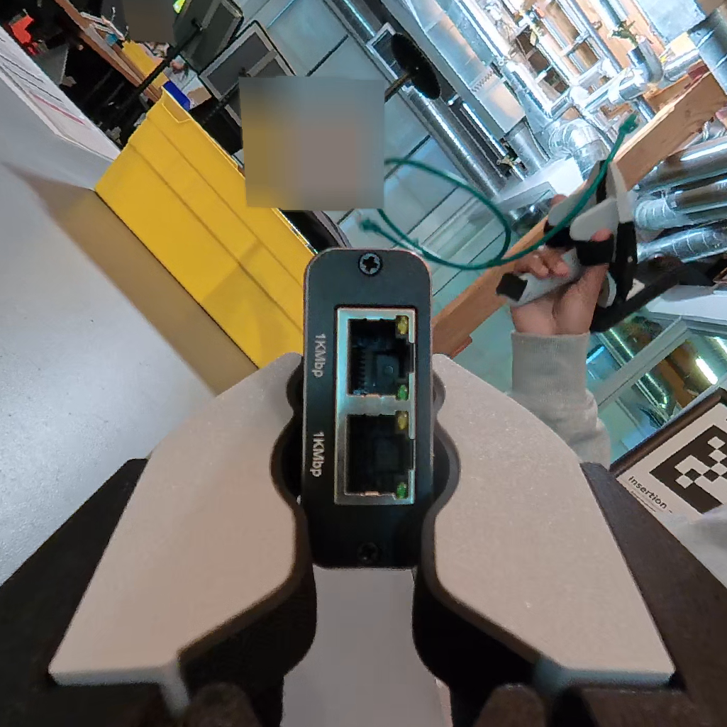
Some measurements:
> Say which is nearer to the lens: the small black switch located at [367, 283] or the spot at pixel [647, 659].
the spot at pixel [647, 659]
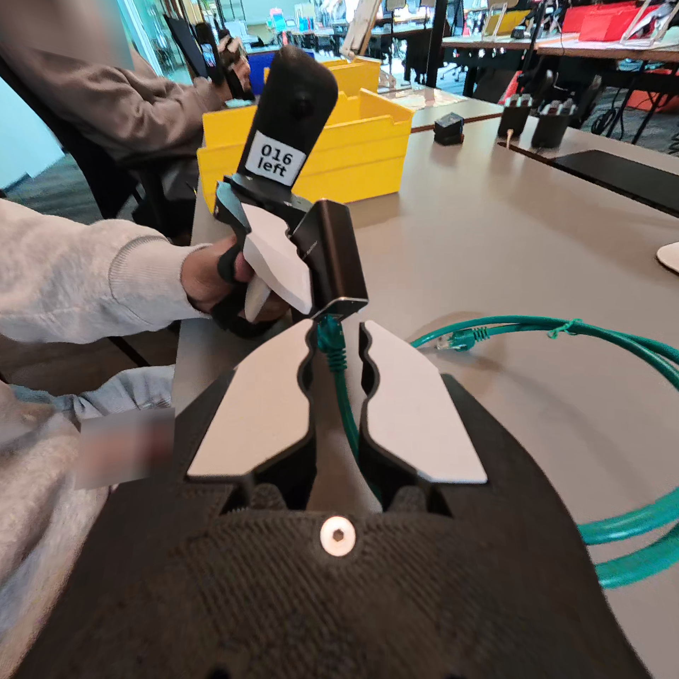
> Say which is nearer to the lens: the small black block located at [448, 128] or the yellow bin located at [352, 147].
the yellow bin
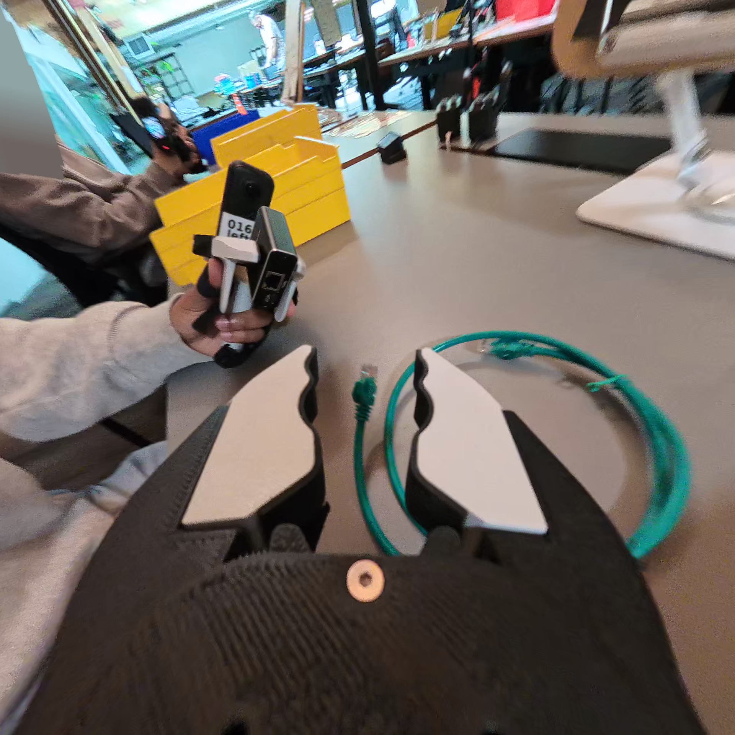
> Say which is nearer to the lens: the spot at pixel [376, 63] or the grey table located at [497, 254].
the grey table located at [497, 254]
